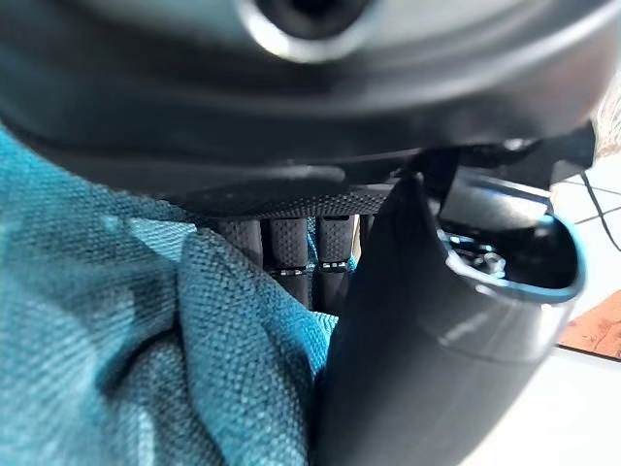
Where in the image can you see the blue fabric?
(147, 340)

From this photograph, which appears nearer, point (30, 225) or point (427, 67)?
point (427, 67)

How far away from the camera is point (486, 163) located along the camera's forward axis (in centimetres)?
6.1

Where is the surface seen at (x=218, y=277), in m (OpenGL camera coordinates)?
(-0.024, -0.007, -0.067)

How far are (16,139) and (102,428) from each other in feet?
0.195

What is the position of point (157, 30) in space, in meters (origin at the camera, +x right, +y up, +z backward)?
(-0.022, 0.029, -0.039)

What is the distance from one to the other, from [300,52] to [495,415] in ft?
0.261

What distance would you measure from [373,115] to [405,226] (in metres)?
0.024

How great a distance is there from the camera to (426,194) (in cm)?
6.5

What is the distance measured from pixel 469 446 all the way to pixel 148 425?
0.072 meters

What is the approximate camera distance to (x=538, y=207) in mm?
65

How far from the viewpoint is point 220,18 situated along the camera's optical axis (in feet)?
0.128

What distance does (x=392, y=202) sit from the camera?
68 millimetres

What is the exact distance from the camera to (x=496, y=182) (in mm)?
63

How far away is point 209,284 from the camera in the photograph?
0.066 m

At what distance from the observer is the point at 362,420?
0.068m

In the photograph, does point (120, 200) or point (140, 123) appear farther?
point (120, 200)
